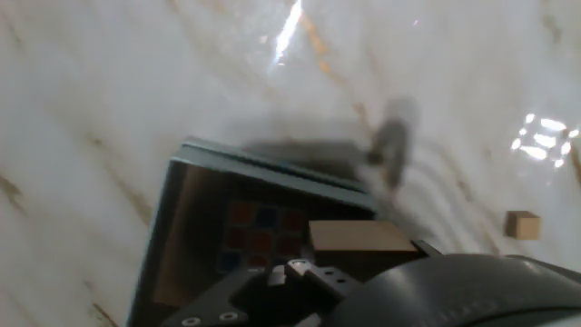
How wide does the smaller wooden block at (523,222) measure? About 3.1 centimetres, judging by the image.
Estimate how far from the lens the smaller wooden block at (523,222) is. I'd say 37.9 centimetres.
